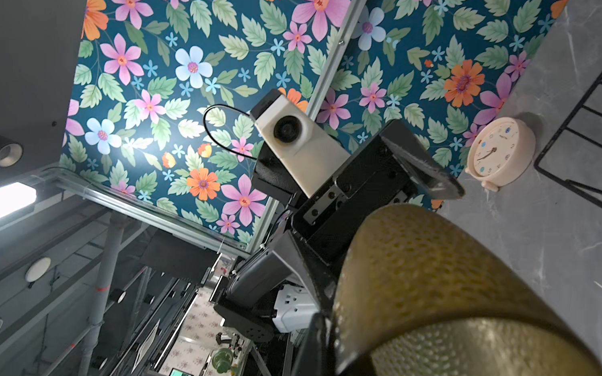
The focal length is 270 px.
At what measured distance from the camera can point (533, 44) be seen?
55.4 cm

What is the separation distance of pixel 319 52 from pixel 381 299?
644 mm

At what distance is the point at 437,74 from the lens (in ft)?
1.99

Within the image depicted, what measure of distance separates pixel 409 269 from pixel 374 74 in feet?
2.10

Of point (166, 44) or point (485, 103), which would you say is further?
point (166, 44)

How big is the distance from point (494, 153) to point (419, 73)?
0.825 ft

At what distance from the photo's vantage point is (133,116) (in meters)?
0.73

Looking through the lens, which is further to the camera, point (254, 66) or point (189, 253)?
point (189, 253)

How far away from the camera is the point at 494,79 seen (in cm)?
59.3

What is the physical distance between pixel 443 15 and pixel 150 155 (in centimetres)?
79.9

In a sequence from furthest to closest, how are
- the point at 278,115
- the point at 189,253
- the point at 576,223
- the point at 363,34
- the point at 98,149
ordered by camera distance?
1. the point at 189,253
2. the point at 98,149
3. the point at 363,34
4. the point at 576,223
5. the point at 278,115

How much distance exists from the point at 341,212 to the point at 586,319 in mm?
327

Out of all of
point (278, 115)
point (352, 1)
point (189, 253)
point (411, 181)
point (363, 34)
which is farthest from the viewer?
point (189, 253)

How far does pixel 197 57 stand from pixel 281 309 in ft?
1.84

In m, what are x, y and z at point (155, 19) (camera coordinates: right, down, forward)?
(-0.332, -0.365, 0.646)

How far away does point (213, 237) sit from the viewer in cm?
81.5

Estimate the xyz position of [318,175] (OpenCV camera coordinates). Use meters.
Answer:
(0.017, -0.011, 0.231)

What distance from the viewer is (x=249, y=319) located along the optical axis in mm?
479

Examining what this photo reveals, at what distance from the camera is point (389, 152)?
215mm

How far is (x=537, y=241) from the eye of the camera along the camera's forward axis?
1.230 ft

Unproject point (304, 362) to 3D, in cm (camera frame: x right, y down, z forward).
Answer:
(0.1, 4.1, 7.2)

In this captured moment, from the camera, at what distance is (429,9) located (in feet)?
1.84

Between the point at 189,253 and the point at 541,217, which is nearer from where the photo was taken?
the point at 541,217
